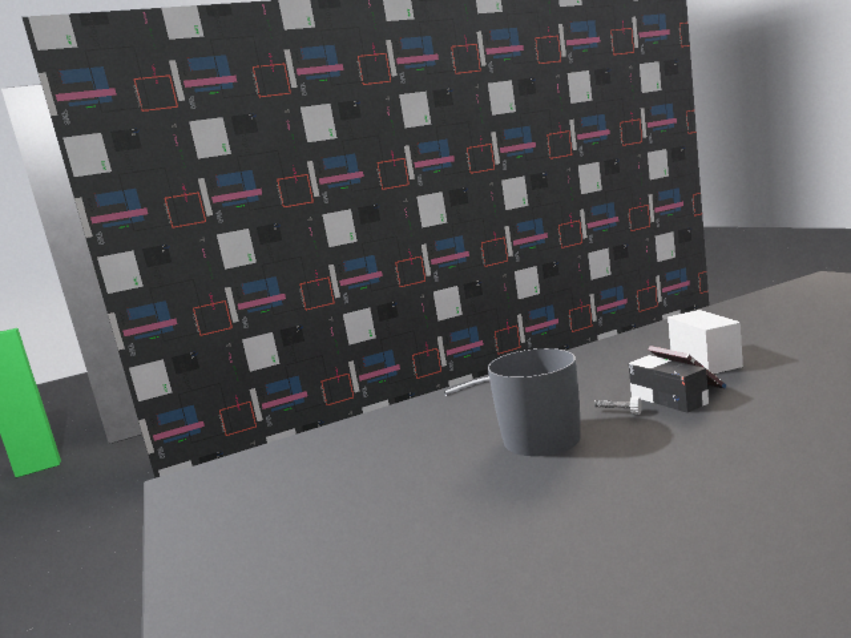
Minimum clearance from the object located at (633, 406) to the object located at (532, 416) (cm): 4.1
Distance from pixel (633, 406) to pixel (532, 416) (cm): 13.4
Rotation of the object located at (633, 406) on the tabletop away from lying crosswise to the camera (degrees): 30
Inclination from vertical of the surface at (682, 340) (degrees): 0
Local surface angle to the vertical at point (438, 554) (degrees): 90
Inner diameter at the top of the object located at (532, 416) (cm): 8.7
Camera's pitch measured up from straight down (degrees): 77
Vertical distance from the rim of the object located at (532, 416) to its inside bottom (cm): 7.9
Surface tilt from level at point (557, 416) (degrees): 87
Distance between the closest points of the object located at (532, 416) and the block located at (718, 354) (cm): 20.0
